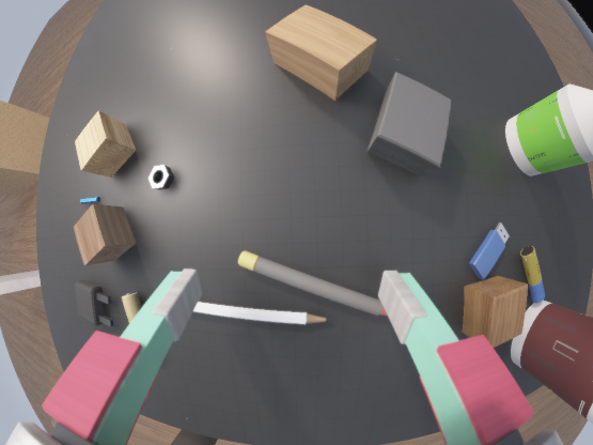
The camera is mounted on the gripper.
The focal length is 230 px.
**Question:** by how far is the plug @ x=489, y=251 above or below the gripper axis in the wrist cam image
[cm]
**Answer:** 1.5 up

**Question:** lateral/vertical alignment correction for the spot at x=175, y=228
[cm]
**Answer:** 8.1 left / 1.5 up

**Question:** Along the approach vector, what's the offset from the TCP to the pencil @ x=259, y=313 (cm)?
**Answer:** 1.0

